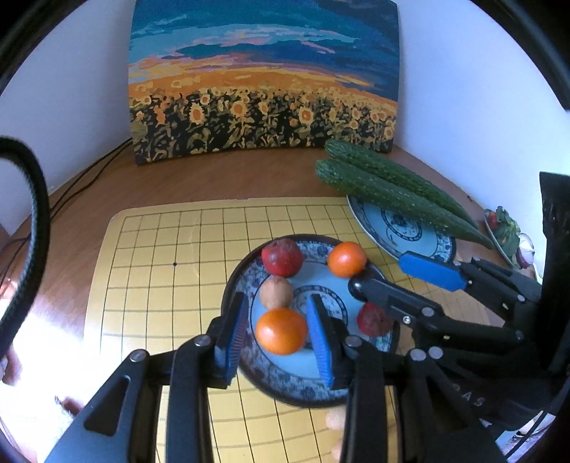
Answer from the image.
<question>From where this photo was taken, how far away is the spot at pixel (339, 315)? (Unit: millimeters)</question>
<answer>Around 170 millimeters</answer>
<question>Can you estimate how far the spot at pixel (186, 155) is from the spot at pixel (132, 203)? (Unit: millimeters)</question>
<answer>Around 117 millimeters</answer>
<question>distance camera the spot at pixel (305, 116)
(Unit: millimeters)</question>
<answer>Around 311 millimeters</answer>
